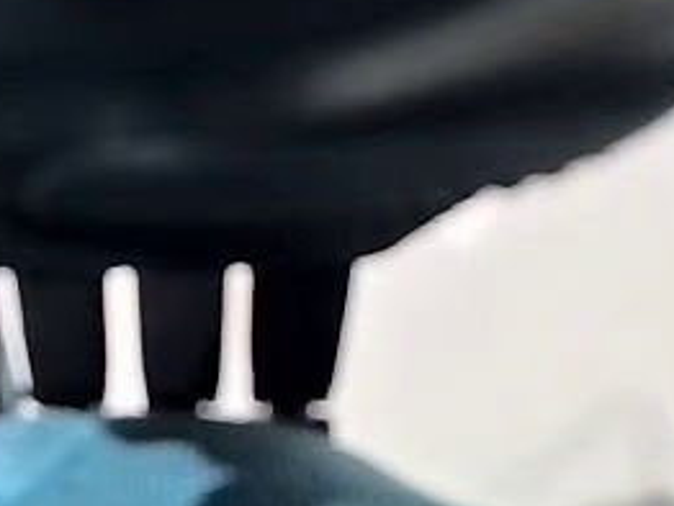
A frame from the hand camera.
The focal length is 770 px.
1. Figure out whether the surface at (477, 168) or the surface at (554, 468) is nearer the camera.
The surface at (477, 168) is closest.
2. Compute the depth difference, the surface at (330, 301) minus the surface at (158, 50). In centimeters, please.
5.9 cm.
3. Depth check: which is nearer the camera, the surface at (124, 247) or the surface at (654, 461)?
It's the surface at (124, 247).
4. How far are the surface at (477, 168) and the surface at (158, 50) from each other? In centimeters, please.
Estimated: 2.9 cm.
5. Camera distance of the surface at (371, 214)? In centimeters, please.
Looks like 7.6 cm.
